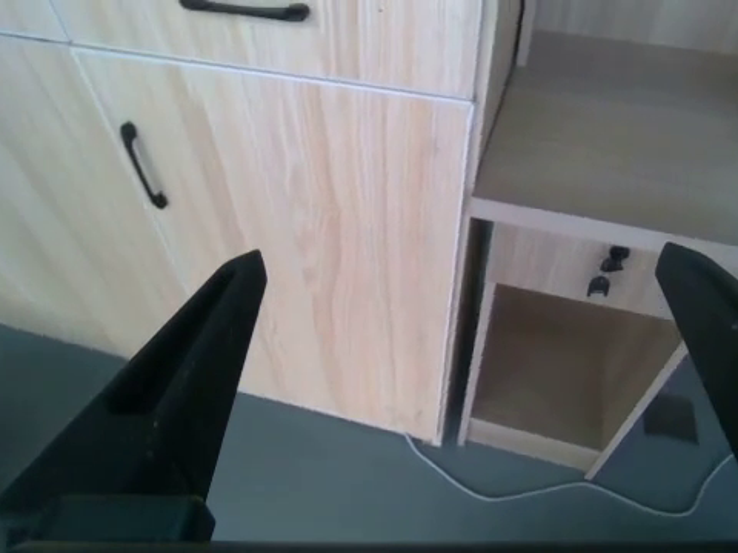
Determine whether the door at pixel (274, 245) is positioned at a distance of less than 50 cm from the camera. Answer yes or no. no
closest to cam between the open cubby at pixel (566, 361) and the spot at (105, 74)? the spot at (105, 74)
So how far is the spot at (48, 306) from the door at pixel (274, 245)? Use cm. 67.0 cm
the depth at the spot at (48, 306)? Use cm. 109.5 cm
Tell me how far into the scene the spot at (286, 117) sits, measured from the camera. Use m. 0.545 m
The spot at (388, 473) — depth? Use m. 1.031 m
